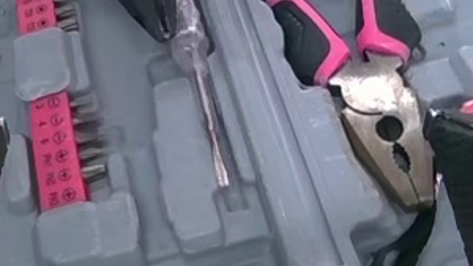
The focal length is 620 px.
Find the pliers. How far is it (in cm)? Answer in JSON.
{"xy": [380, 109], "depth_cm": 21.6}
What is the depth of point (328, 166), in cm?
21.1
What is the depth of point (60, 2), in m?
0.272
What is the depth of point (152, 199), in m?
0.220
